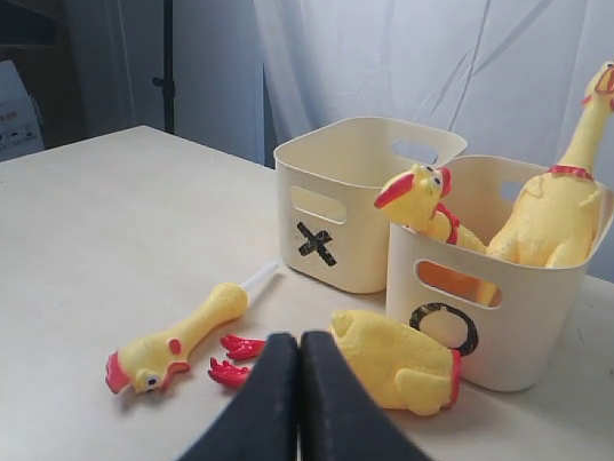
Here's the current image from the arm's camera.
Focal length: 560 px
distance from camera to the spot at pixel (229, 119)? (Unit: centimeters) No need to be exact. Just the number.
148
Checking: how far is the spot at pixel (510, 122) from my camera right now? (Unit: centimeters) No need to be exact. Just the number.
87
depth of the spot at pixel (86, 182)
(Unit: centimeters) No need to be exact. Just the number.
93
how far away is the spot at pixel (272, 18) from the camera in this shot
(Unit: centimeters) No need to be exact. Just the number.
119
